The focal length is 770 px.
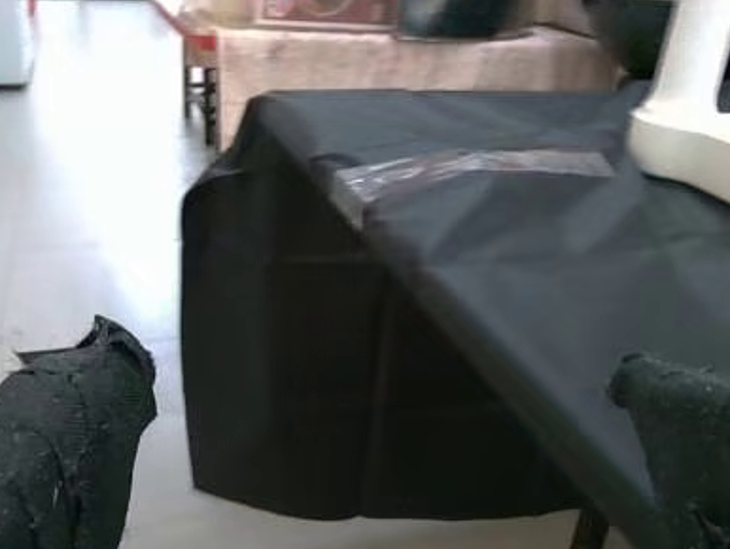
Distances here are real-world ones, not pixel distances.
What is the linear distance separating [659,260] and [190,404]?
0.549 meters

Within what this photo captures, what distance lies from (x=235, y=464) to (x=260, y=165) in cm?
34.7

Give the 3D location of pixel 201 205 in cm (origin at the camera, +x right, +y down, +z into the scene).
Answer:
(-13.7, -5.8, 65.1)

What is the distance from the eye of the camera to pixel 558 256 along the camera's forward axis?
0.330m

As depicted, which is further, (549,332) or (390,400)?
(390,400)

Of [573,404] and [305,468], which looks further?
[305,468]

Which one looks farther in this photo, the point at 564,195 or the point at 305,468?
the point at 305,468

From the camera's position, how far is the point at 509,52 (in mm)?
985

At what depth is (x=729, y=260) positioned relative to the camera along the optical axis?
343 millimetres

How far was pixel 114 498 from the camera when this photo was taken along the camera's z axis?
0.087 m

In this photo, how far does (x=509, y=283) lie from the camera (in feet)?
0.998

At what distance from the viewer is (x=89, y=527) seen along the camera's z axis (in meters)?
0.079

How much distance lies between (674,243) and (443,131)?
19.2cm

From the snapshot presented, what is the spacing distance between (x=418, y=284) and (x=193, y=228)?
0.384 metres

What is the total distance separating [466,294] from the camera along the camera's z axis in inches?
11.69

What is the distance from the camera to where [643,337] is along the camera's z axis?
27.0cm

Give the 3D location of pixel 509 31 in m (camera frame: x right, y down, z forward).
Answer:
(0.189, -0.316, 1.016)

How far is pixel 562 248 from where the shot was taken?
1.105 ft

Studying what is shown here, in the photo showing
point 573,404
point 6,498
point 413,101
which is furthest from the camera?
point 413,101

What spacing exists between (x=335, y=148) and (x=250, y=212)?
186 millimetres

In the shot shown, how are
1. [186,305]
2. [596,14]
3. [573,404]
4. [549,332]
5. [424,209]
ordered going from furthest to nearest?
1. [596,14]
2. [186,305]
3. [424,209]
4. [549,332]
5. [573,404]

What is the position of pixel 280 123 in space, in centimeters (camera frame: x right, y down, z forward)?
(-5.8, -10.4, 53.8)

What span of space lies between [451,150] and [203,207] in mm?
265
